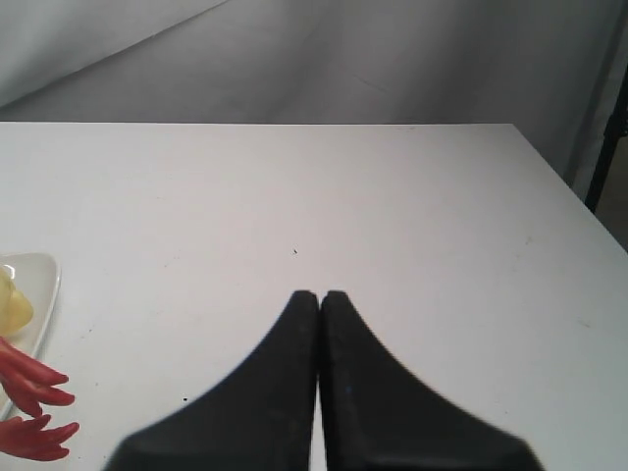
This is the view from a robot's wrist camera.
distance camera the red feet near (29, 408)
A rough figure will do.
24 centimeters
Estimate the distance between the camera and the surface at (462, 349). A rough figure will do.
35 centimeters
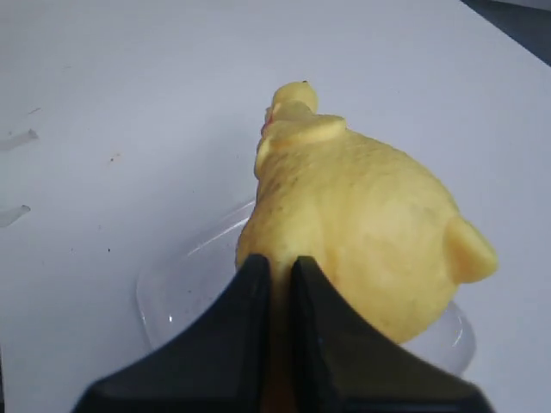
distance camera the plate near (173, 293)
A rough figure will do.
9 centimeters
Estimate the distance between the camera and the surface at (533, 29). A rough figure will do.
74 centimeters
